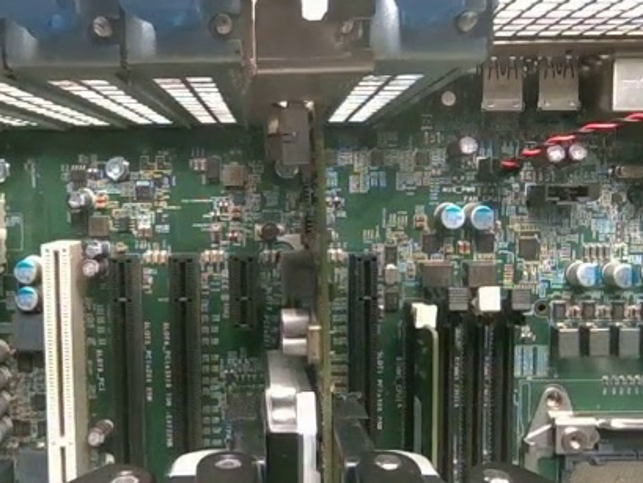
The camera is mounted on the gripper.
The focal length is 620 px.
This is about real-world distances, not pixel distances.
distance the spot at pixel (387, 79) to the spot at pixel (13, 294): 157 mm.
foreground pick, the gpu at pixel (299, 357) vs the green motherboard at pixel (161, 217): The gpu.
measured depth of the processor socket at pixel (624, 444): 226 mm.
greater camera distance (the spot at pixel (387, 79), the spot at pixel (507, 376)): The spot at pixel (507, 376).
